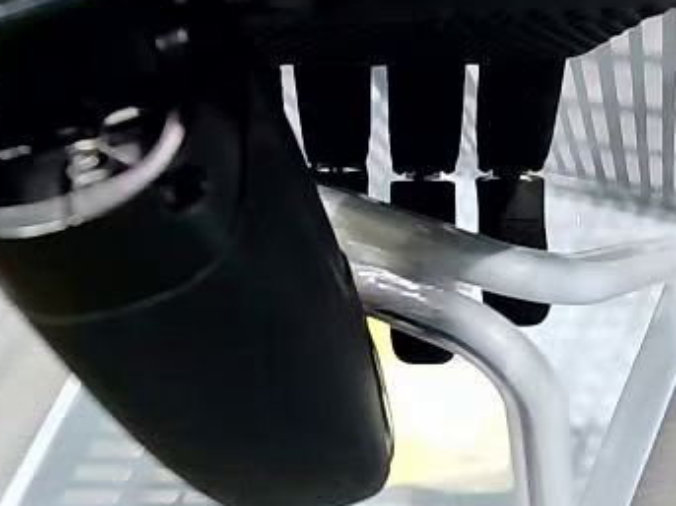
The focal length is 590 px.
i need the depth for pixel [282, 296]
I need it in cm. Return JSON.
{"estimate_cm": 6.6}
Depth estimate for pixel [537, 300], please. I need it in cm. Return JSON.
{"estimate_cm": 11.7}
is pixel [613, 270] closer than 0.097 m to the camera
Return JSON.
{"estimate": false}
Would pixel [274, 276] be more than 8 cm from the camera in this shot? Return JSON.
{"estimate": false}
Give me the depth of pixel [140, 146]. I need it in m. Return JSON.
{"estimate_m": 0.057}
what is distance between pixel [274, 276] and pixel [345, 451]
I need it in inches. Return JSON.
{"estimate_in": 1.3}
